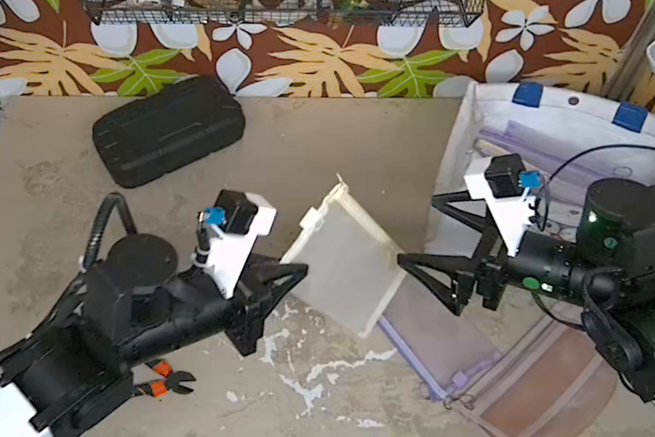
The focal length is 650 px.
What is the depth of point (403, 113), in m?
1.22
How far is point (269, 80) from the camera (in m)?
1.25
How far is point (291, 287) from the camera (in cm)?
65.6
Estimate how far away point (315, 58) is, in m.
1.19
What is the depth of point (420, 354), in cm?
92.2
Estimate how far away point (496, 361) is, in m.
0.91
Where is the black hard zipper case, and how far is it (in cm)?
(203, 112), 114.6 cm
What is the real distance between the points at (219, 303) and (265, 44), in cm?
67.1
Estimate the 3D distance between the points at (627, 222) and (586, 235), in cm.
4.5
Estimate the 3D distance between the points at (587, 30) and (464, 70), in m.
0.22
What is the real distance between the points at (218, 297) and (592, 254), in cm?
33.1
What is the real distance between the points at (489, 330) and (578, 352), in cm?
12.1
